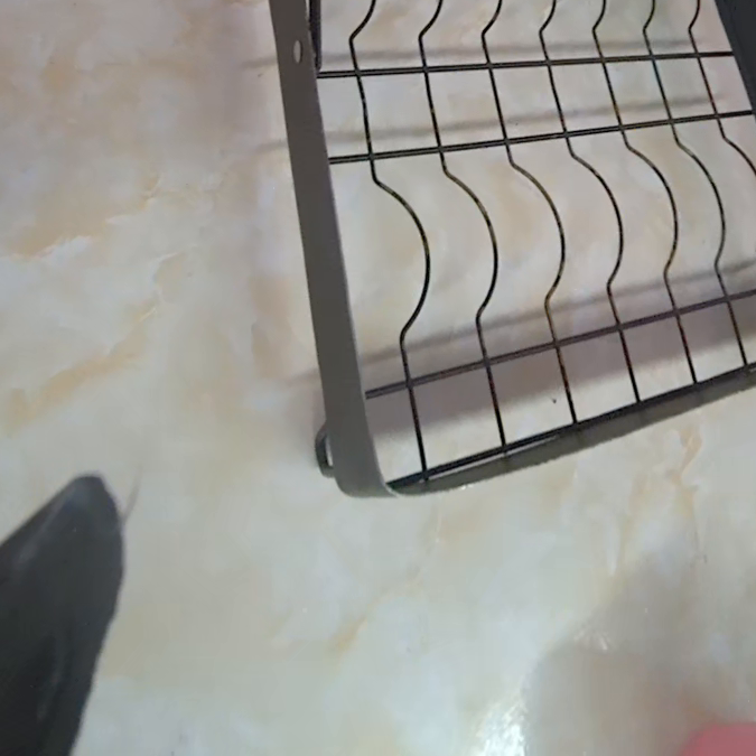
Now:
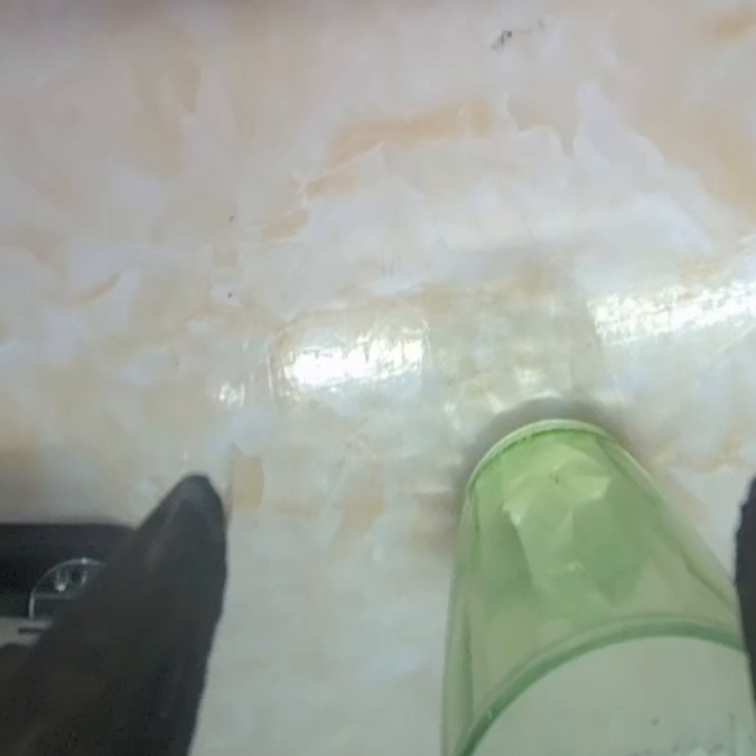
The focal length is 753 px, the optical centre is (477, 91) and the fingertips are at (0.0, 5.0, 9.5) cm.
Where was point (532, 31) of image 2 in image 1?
[176, 749]
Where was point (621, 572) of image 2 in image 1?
out of view
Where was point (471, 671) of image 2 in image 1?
out of view
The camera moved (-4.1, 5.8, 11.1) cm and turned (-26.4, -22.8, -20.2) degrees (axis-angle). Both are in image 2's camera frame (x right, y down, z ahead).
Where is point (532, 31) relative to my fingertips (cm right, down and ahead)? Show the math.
Match in image 1: (176, 749)
Lens distortion: small, but non-square pixels can throw off triangulation
Estimated depth ~ 22.2 cm
Right of the camera ~ 1.6 cm
Down from the camera ~ -1.6 cm
Offset = (right, down, depth) - fingertips = (1.6, -1.6, 22.2) - (0.0, 5.0, 9.5) = (1.6, -6.6, 12.7) cm
If I closed now, would that point be between the fingertips? no
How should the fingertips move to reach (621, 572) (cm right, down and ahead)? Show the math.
Match in image 1: out of view, so can't triangulate
Estimated depth ~ 16.3 cm
Right of the camera ~ 3.1 cm
Down from the camera ~ 9.8 cm
Offset = (right, down, depth) - fingertips = (3.1, 9.8, 16.3) - (0.0, 5.0, 9.5) = (3.1, 4.8, 6.8) cm
If I closed now, would that point be between the fingertips? no
